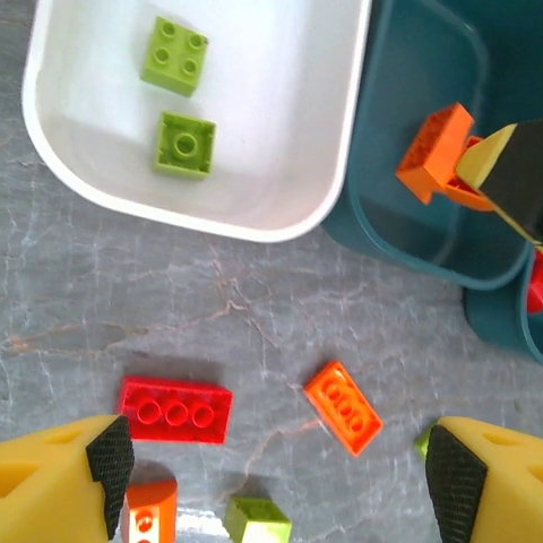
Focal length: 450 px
Query: If the image were flipped only top to bottom, which side of the lime brick seen at (178,50) would the glossy orange sloped brick seen at (333,393) be on, right or left?
Result: Right
Query: To tow the lime brick seen at (178,50) further from the centre of the photo, which side of it should the rope be tied to, left or right?
Result: Left
